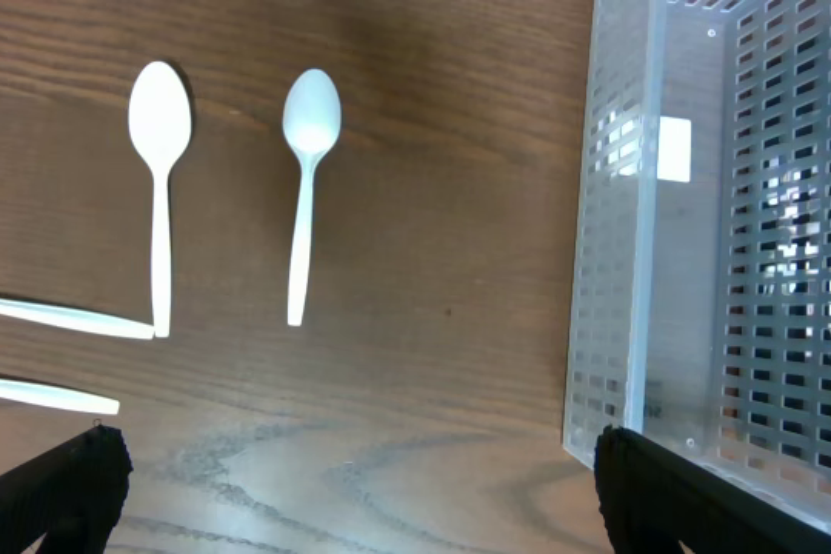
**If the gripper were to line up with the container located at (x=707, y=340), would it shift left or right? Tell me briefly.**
The container located at (x=707, y=340) is positioned to the gripper's right.

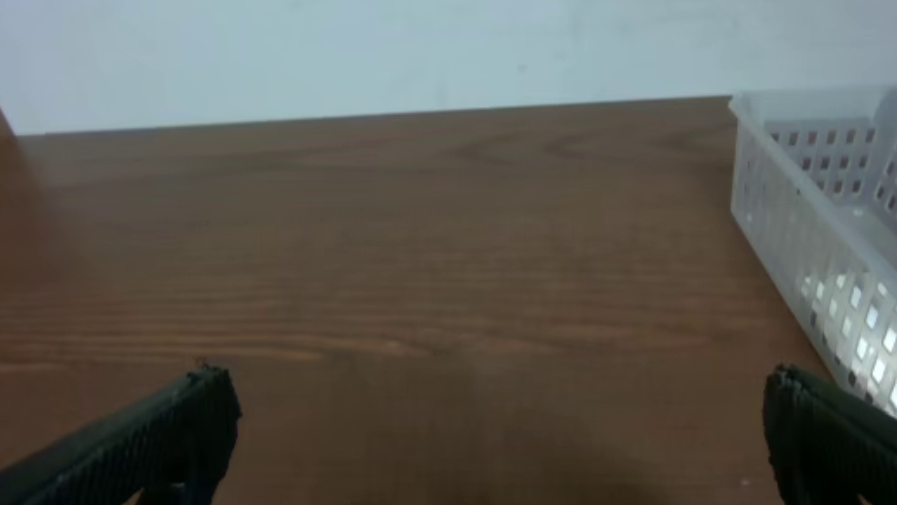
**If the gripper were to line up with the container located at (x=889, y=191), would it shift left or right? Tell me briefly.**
The container located at (x=889, y=191) is positioned to the gripper's right.

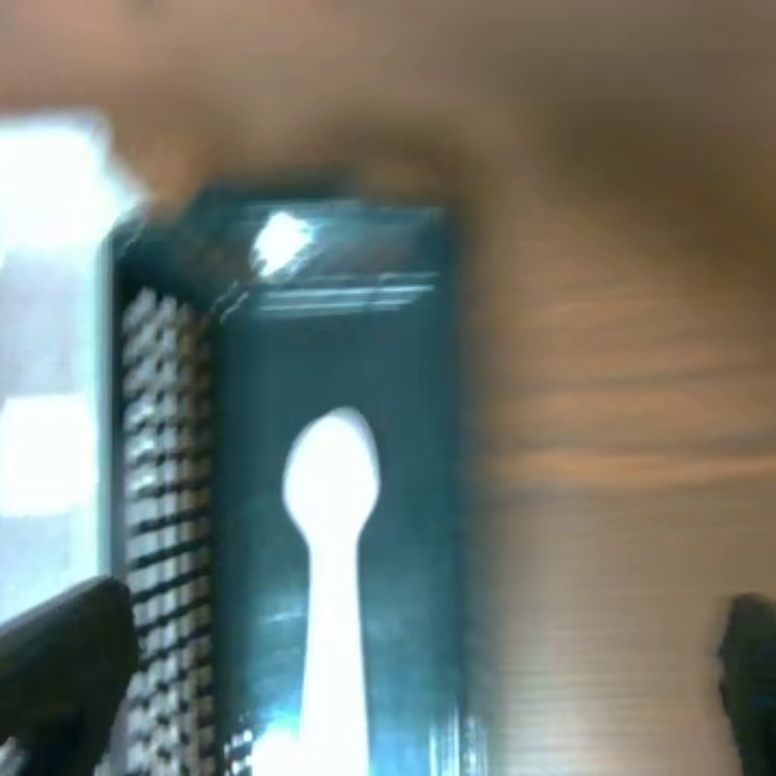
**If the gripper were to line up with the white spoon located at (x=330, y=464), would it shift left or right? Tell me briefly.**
The white spoon located at (x=330, y=464) is positioned to the gripper's left.

